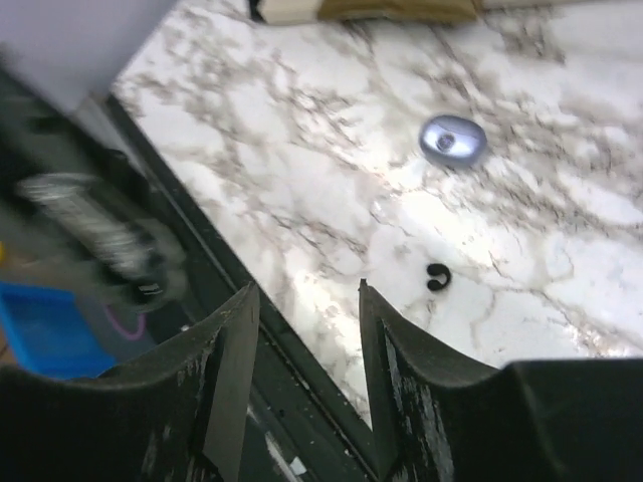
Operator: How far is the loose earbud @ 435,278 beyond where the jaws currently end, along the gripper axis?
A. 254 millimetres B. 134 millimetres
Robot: B
